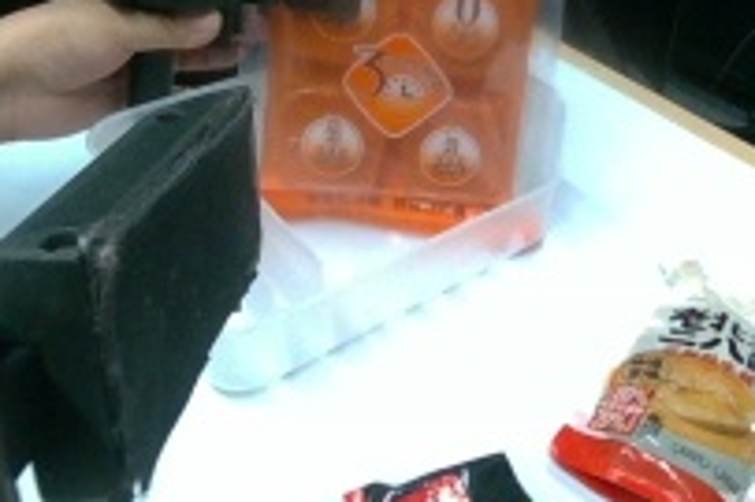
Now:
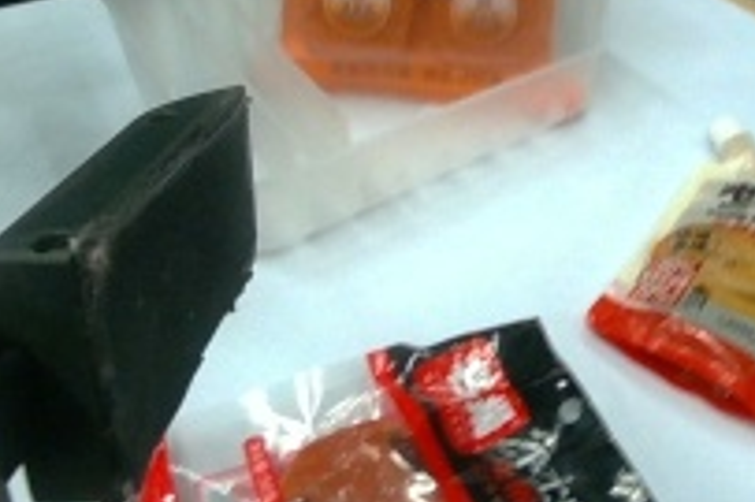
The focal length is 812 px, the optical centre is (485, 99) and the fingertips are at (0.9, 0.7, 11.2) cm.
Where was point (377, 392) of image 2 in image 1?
out of view
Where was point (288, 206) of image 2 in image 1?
[267, 348]
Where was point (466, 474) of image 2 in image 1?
out of view
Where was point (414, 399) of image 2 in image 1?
out of view
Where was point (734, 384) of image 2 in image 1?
out of view
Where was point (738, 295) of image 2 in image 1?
[689, 422]
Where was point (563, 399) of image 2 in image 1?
out of view
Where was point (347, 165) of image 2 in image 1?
[322, 306]
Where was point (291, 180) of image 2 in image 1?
[270, 324]
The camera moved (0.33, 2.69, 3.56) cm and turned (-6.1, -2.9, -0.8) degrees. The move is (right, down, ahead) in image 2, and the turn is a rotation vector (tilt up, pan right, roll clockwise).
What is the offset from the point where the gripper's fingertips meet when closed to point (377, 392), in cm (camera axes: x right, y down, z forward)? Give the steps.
Same point in image 1: out of view, so can't triangulate
Estimated depth ≈ 30.2 cm
Right of the camera = (x - centre x) × depth / focal length = (377 - 485) × 30.2 / 812 = -4.0 cm
Down from the camera = (y - centre y) × depth / focal length = (392 - 99) × 30.2 / 812 = 10.9 cm
From the fingertips = (right, down, depth) - fingertips = (-4.0, 10.9, 30.2) - (0.9, 0.7, 11.2) = (-4.9, 10.2, 19.0) cm
Would closing now pinch that exact spot? no
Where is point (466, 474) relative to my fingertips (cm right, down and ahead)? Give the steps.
Same point in image 1: out of view, so can't triangulate
Estimated depth ≈ 27.0 cm
Right of the camera = (x - centre x) × depth / focal length = (466 - 485) × 27.0 / 812 = -0.6 cm
Down from the camera = (y - centre y) × depth / focal length = (474 - 99) × 27.0 / 812 = 12.5 cm
From the fingertips = (right, down, depth) - fingertips = (-0.6, 12.5, 27.0) - (0.9, 0.7, 11.2) = (-1.5, 11.8, 15.8) cm
Would closing now pinch that exact spot? no
